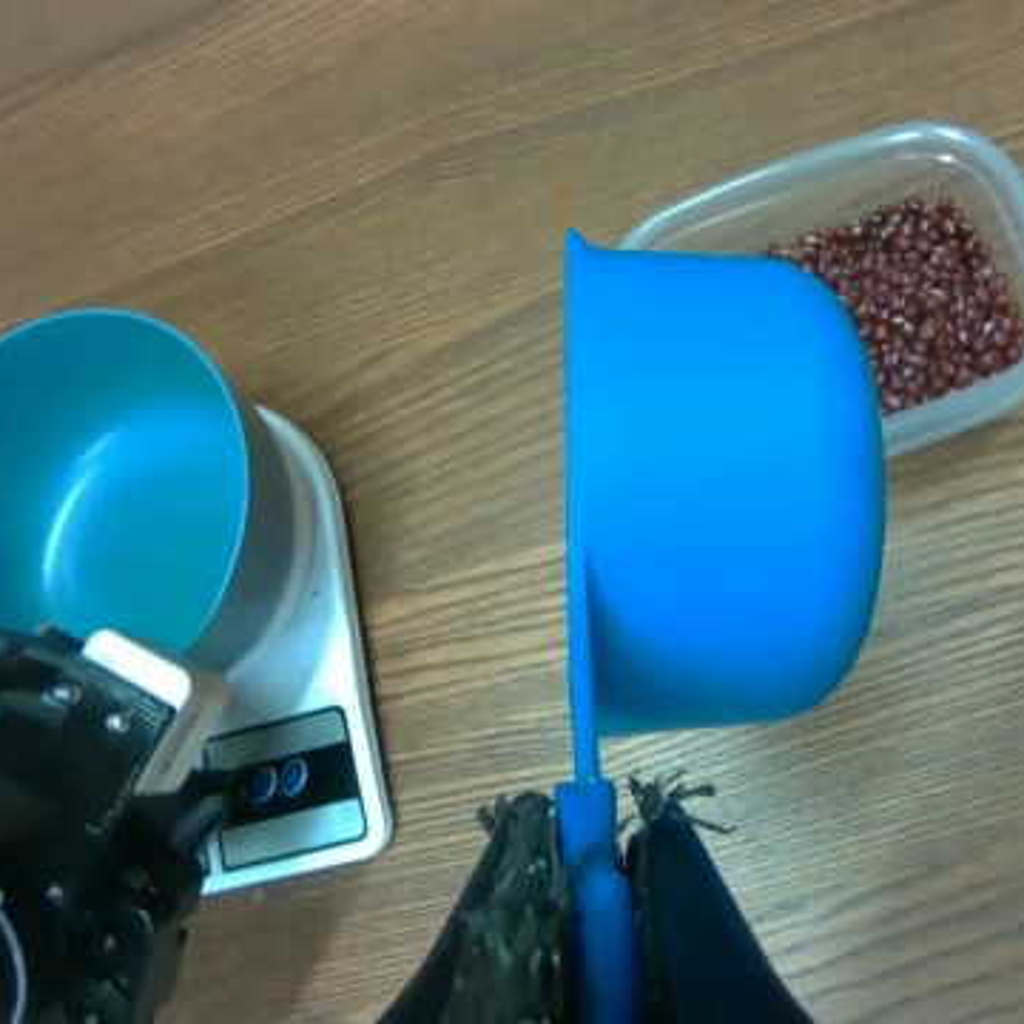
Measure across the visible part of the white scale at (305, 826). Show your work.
Physical size ≈ 19.0 cm
Edge pixels: (297, 430), (297, 874)
Size in the image = 874 - 430 = 444 px
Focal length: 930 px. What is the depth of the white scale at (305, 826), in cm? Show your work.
Distance = focal length · physical size / size in the image = 930 · 19.0 / 444 = 39.8 cm
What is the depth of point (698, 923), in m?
0.065
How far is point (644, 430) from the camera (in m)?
0.102
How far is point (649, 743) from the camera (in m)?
0.374
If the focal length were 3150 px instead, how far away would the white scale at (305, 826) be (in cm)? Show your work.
Distance = focal length · physical size / size in the image = 3150 · 19.0 / 444 = 134.8 cm
